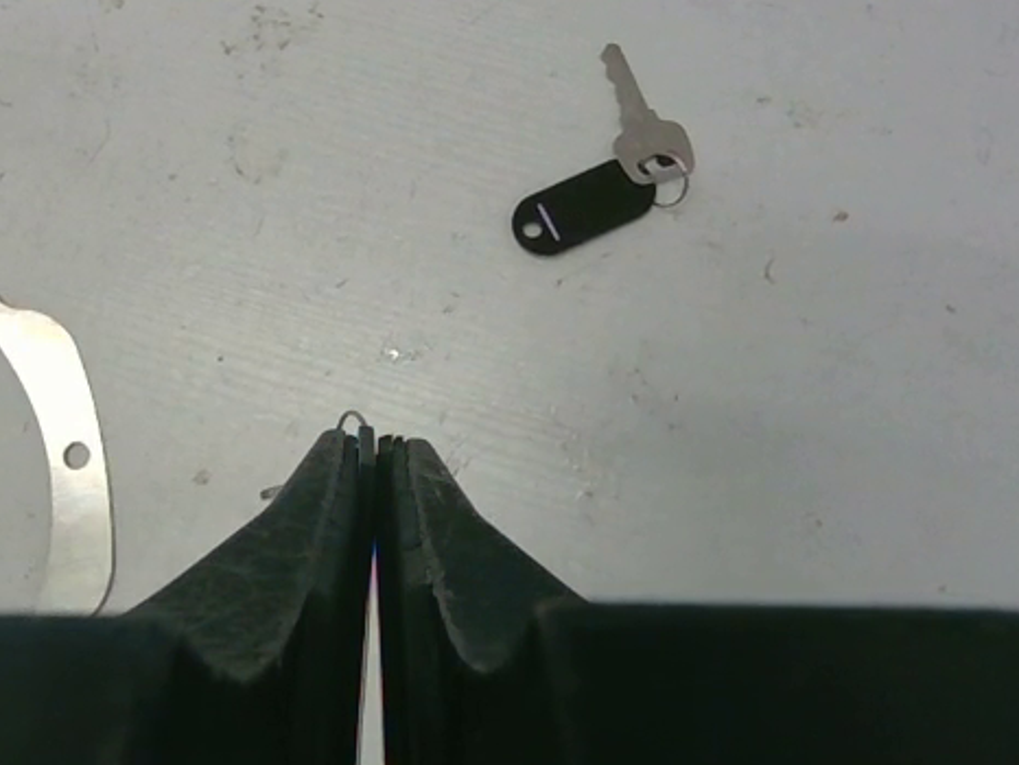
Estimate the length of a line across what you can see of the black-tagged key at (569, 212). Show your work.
Physical size ≈ 4.3 cm
Edge pixels: (515, 237), (637, 183)
Apparent size = √((637 - 515)² + (237 - 183)²) = 133 px
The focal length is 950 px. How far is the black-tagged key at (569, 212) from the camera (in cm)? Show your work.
Depth = focal length × physical size / apparent size = 950 × 4.3 / 133 = 30.7 cm
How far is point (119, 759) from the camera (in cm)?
3.1
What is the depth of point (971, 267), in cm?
29.1
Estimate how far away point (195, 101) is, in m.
0.34
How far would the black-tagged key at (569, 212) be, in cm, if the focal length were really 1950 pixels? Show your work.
Depth = focal length × physical size / apparent size = 1950 × 4.3 / 133 = 63.0 cm
